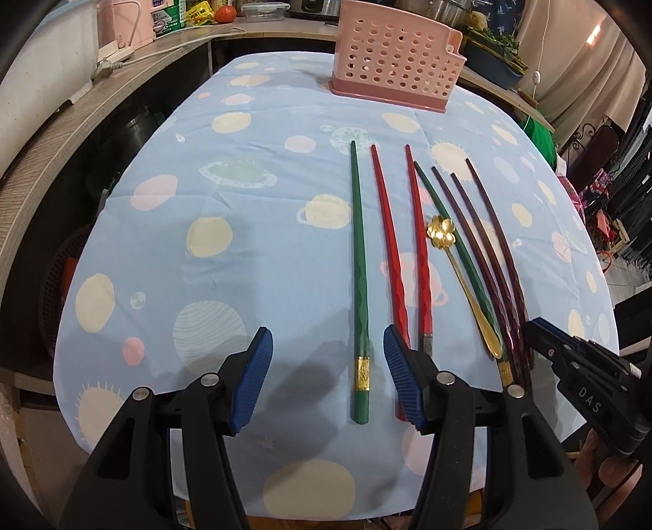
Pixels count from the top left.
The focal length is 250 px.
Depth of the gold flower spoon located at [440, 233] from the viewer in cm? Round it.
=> ~18 cm
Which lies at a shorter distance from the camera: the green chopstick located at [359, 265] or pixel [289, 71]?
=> the green chopstick located at [359, 265]
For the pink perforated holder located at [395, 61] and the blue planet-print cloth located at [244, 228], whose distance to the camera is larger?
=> the pink perforated holder
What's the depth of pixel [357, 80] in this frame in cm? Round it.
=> ~27 cm
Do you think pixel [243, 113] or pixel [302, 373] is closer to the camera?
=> pixel [302, 373]
